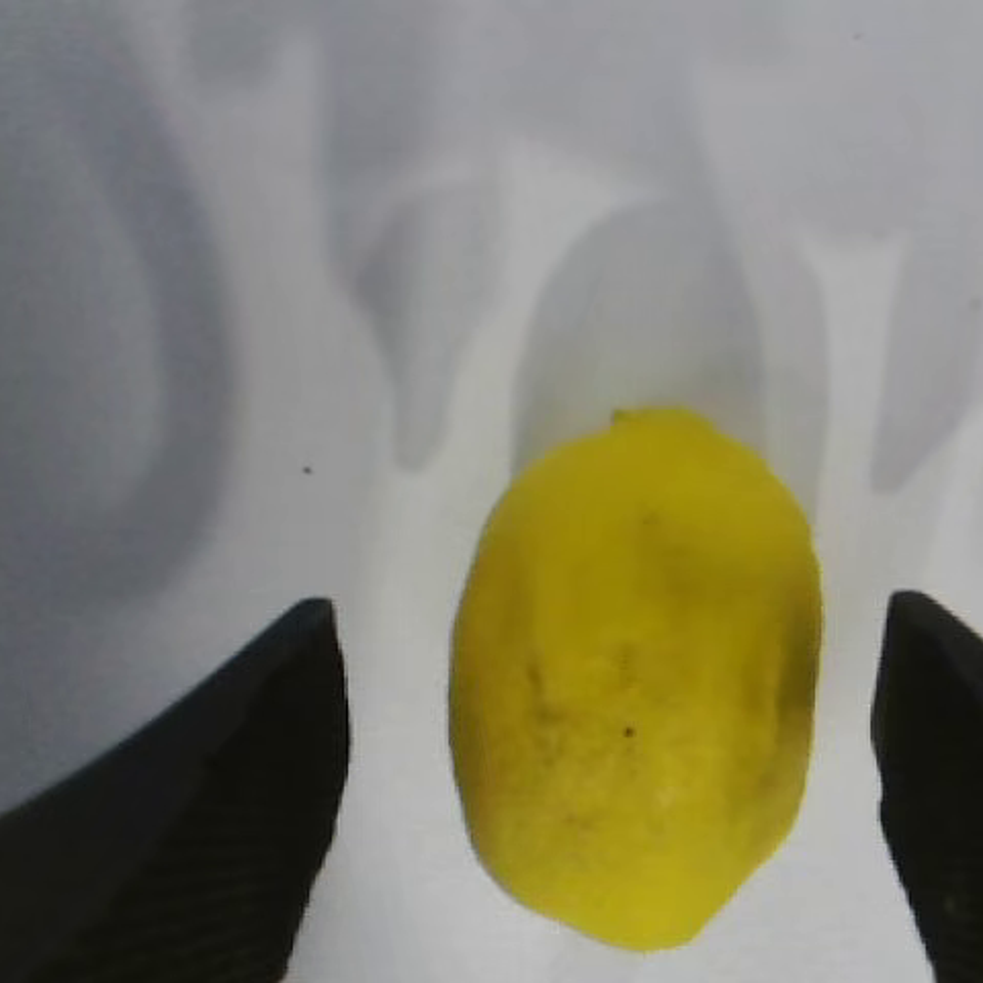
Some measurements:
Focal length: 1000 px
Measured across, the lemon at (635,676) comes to 0.043 meters.
